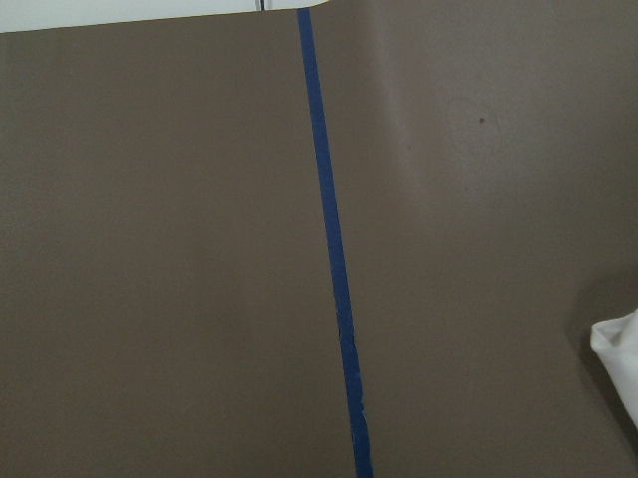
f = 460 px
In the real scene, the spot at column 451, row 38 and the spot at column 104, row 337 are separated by 33.4 cm, point to point.
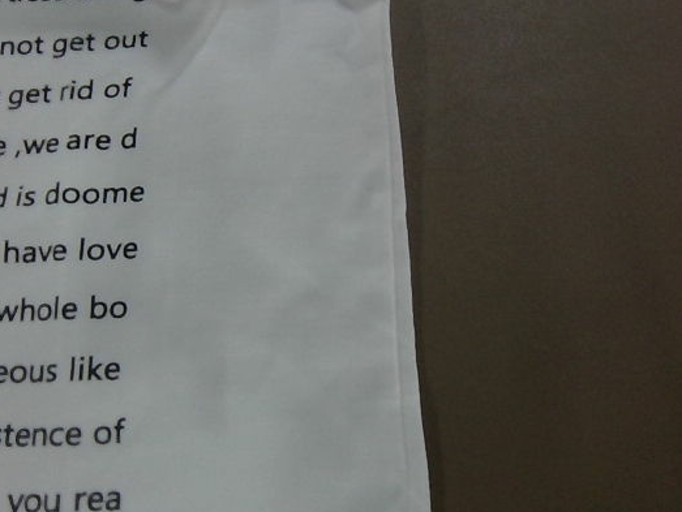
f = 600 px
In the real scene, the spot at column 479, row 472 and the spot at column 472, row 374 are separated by 3.3 cm, point to point.
